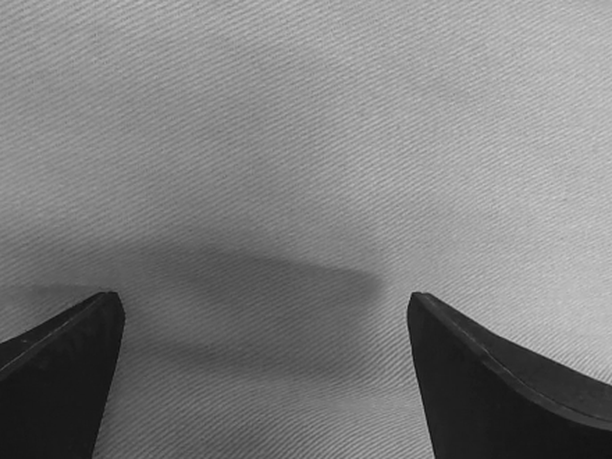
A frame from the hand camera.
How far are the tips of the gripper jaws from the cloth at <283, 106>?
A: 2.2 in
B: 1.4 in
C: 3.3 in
A
